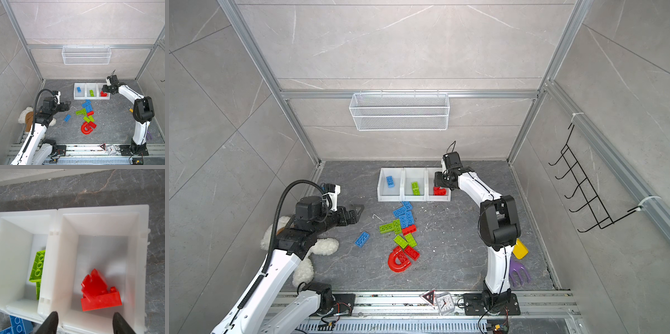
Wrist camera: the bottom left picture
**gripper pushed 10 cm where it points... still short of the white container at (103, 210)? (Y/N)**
N

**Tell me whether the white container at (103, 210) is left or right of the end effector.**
right

